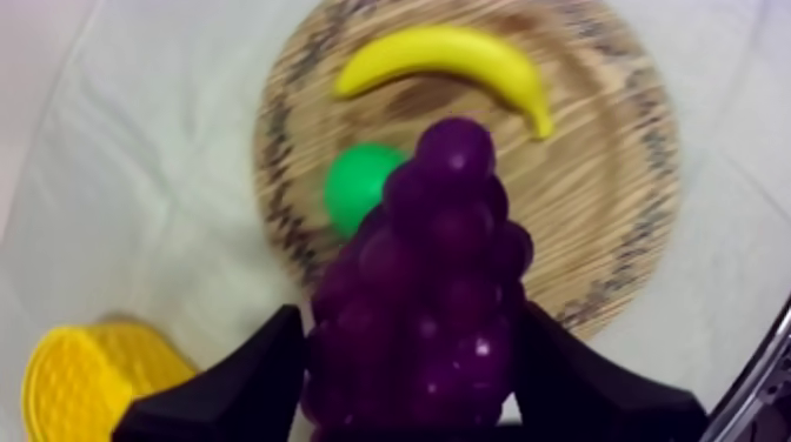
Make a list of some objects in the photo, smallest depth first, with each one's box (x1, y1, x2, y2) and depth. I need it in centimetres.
- green ball: [324, 142, 407, 239], 28.1 cm
- yellow banana: [334, 25, 554, 139], 28.7 cm
- round wooden plate: [254, 0, 678, 337], 31.5 cm
- yellow plastic cup: [22, 322, 197, 442], 37.0 cm

